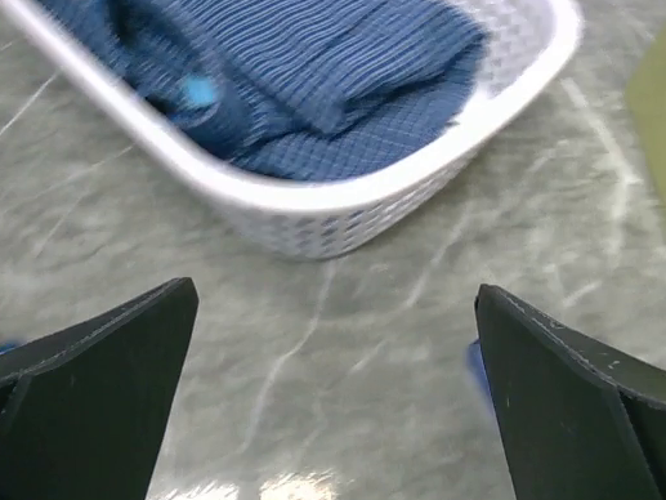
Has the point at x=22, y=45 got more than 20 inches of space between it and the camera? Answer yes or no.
No.
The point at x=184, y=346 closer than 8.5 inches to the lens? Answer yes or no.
Yes.
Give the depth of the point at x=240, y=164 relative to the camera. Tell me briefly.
11.5 inches or so.
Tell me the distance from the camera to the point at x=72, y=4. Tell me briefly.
Roughly 11.3 inches from the viewpoint.
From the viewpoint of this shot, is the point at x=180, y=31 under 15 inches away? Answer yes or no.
Yes.
